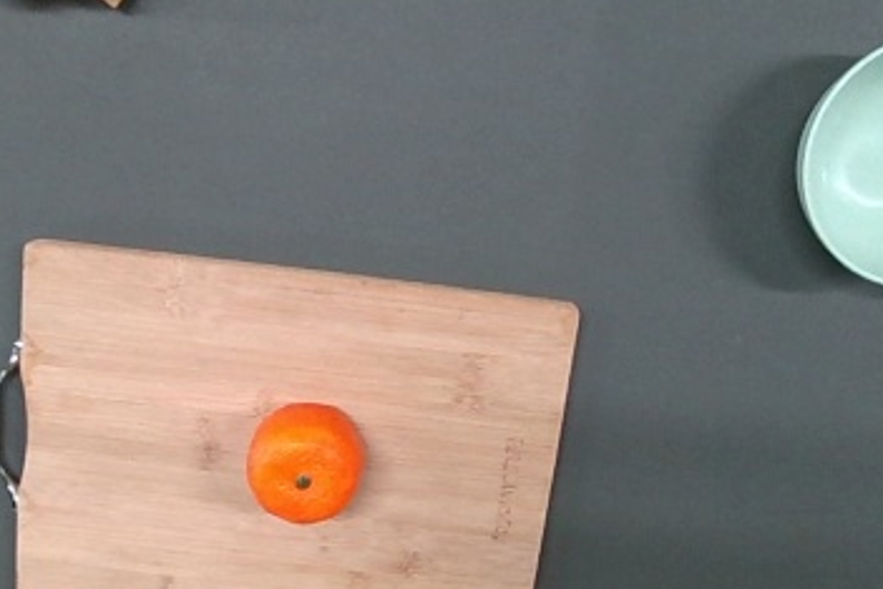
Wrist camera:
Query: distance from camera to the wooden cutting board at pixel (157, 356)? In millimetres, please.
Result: 589 millimetres
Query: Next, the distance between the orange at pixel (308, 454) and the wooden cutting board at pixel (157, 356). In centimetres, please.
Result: 11.7 centimetres
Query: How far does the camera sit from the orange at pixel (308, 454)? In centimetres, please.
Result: 54.7 centimetres
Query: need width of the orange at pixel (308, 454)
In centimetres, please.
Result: 6.6 centimetres
